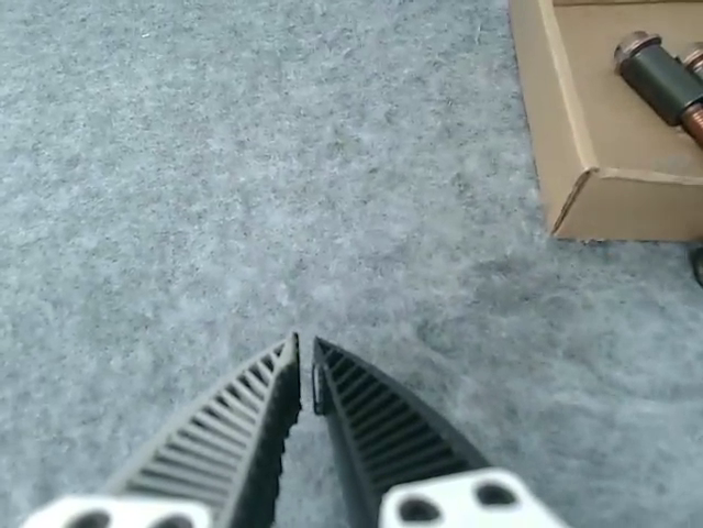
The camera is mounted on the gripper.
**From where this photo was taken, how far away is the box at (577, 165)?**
About 17.4 centimetres.

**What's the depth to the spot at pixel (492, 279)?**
About 19.8 centimetres.

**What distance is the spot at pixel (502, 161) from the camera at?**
About 22.6 centimetres.

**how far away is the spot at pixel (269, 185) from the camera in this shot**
About 22.8 centimetres.

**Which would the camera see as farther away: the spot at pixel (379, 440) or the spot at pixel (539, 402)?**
The spot at pixel (539, 402).

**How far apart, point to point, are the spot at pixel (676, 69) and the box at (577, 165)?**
About 9.8 centimetres.

